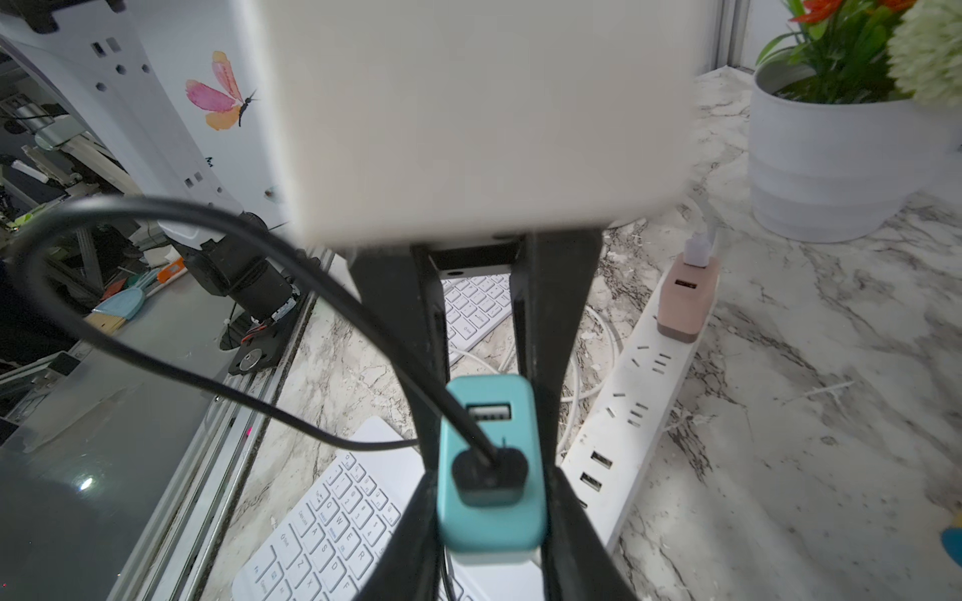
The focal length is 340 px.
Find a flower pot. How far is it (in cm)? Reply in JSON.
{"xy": [839, 161], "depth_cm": 23.0}
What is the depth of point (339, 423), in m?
0.328
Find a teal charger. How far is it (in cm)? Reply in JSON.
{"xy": [496, 533], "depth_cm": 7.2}
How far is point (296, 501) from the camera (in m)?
0.288
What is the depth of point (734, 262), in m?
0.302
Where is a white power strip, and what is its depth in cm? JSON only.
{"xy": [613, 449], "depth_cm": 21.2}
